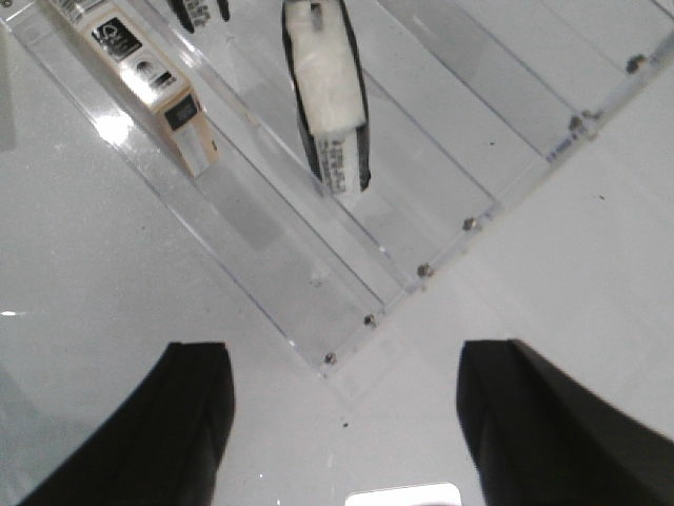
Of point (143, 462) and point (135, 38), point (135, 38) is lower.
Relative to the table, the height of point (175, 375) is 0.212 metres.
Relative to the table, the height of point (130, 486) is 0.236 metres.
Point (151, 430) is 0.225 metres above the table.
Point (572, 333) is 0.000 metres above the table.
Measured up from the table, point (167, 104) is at 0.088 metres.
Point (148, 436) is 0.226 metres above the table.
